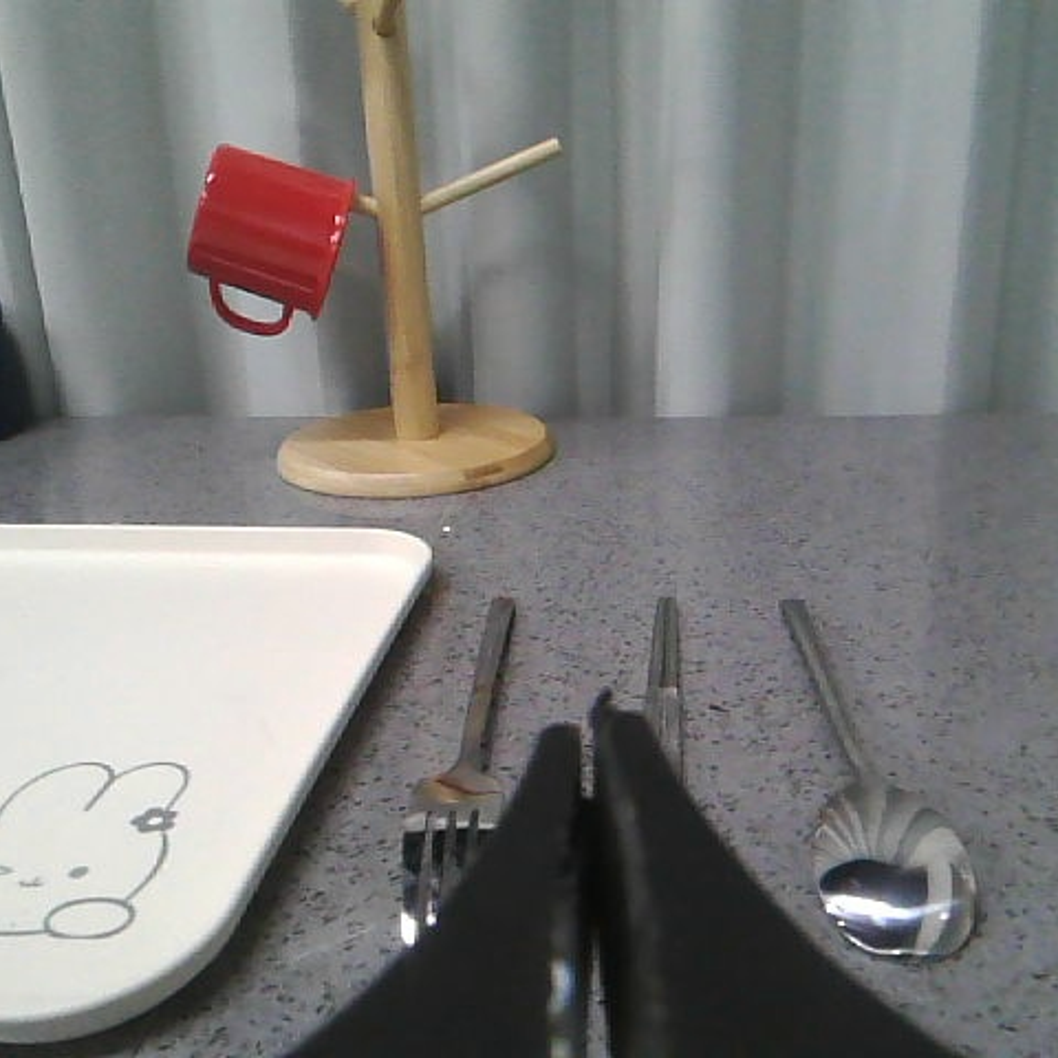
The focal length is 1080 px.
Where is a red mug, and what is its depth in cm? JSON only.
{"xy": [270, 219], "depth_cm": 51.3}
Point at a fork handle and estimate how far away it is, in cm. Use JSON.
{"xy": [501, 611], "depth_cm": 41.0}
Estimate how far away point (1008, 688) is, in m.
0.349
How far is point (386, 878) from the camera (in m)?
0.269
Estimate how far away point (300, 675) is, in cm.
36.5
